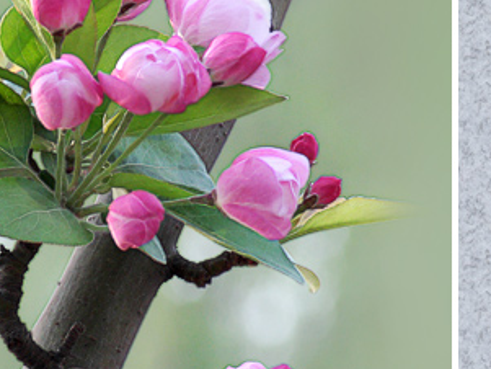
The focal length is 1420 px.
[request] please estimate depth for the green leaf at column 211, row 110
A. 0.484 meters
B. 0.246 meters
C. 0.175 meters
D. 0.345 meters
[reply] D.
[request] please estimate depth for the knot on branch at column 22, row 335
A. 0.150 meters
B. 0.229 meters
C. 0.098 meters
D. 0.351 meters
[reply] D.
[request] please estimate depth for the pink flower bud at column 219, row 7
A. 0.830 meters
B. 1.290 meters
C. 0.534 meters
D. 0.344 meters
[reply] D.
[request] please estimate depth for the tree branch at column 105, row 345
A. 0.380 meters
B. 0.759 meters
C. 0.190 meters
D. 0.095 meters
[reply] A.
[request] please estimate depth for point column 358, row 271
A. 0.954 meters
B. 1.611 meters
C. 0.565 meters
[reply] C.
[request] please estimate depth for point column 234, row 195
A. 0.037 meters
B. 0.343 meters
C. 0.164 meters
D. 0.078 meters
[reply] B.
